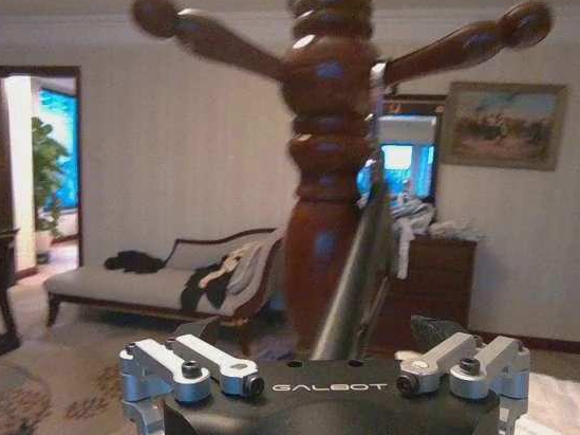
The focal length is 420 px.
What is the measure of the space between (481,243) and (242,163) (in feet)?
6.691

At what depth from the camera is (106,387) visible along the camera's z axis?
238.6 cm

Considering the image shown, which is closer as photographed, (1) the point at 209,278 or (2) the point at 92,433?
(2) the point at 92,433

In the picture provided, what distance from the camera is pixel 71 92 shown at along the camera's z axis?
423.7 cm

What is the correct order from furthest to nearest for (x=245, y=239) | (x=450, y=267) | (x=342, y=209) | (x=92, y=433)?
(x=245, y=239), (x=450, y=267), (x=92, y=433), (x=342, y=209)

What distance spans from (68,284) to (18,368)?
734mm

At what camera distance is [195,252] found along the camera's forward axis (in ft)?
11.917

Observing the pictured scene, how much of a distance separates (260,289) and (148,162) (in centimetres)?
169.1

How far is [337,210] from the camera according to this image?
1.122ft

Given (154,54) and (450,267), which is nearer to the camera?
(450,267)

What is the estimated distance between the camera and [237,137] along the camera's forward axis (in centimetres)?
354.7

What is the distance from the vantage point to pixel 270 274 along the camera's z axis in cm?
283.5

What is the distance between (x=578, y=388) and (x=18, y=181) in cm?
485.5

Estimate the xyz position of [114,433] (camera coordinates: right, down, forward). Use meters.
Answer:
(-0.847, 1.042, 1.979)

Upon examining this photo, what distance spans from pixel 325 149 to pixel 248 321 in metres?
2.688

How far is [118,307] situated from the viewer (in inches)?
120.74

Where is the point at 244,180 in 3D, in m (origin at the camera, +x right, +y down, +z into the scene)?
(-0.386, -0.312, 3.571)

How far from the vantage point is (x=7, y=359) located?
2.670 metres

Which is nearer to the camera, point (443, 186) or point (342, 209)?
point (342, 209)

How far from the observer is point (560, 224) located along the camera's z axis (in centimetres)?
311.8

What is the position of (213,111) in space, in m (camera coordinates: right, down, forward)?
(-0.644, -0.893, 3.563)

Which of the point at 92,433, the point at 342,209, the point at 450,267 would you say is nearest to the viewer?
the point at 342,209

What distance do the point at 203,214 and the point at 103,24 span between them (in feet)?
6.110
